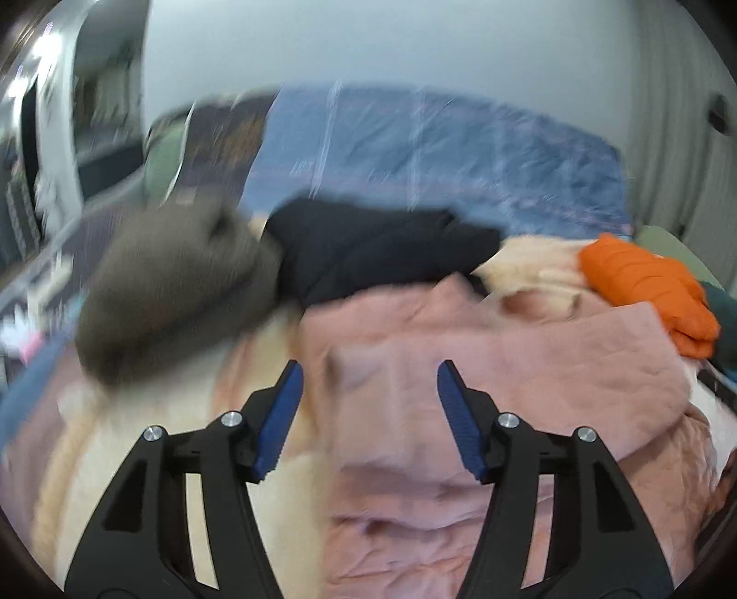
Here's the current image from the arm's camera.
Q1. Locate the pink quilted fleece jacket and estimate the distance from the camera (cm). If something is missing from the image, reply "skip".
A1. column 484, row 368, 21.5cm

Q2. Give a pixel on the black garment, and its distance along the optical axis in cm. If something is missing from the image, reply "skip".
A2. column 382, row 249, 27.5cm

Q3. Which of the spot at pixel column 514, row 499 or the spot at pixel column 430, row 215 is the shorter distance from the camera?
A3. The spot at pixel column 514, row 499.

